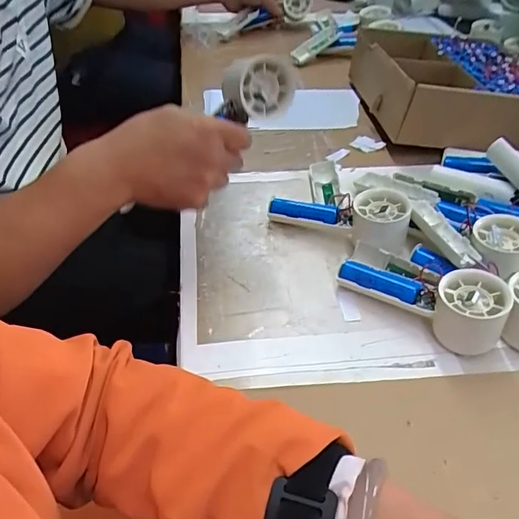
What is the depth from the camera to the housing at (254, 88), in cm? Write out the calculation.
Edge pixels: (221, 87), (296, 87)
True span parallel to the image plane ≈ 7.1 cm
Span in pixels = 296 - 221 = 75 px
Focal length ≈ 480 px
Depth = focal length * true span / span in pixels = 480 * 7.1 / 75 = 45.4 cm
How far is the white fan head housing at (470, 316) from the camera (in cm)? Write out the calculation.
Edge pixels: (470, 268), (470, 356)
True span parallel to the image plane ≈ 7.6 cm
Span in pixels = 356 - 268 = 88 px
Depth = focal length * true span / span in pixels = 480 * 7.6 / 88 = 41.5 cm
